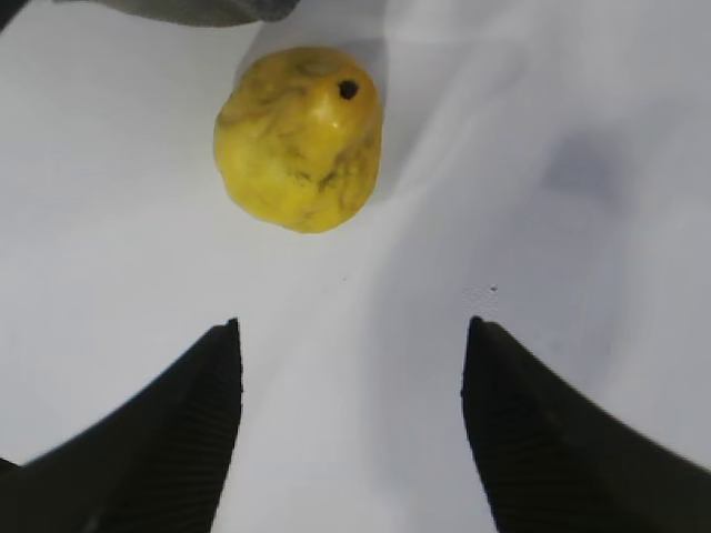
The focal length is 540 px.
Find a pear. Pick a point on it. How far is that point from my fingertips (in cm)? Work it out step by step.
Where the fingertips would meet: at (352, 360), depth: about 12.1 cm
Pear: at (298, 139), depth: about 18.1 cm
Forward = object depth - fingertip depth = 18.1 - 12.1 = 6.0 cm
Right of the fingertips: about -1.9 cm
Down from the fingertips: about -6.1 cm
Straight-line distance = sqrt(forward^2 + right^2 + down^2) = sqrt(6.0^2 + (-1.9)^2 + (-6.1)^2) = 8.8 cm
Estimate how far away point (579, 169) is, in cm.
27.6
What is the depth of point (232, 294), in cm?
26.1
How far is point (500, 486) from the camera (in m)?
0.100
